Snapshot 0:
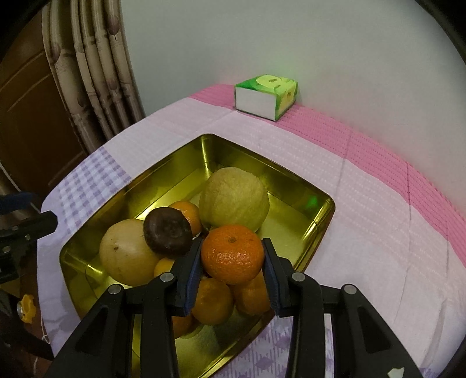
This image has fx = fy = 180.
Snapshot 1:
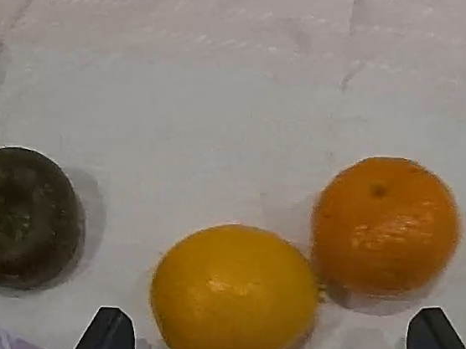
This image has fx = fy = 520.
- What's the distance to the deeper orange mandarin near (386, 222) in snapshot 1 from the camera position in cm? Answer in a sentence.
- It's 12.2 cm away.
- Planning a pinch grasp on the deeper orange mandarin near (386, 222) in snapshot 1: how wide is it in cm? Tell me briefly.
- 3.9 cm, roughly.
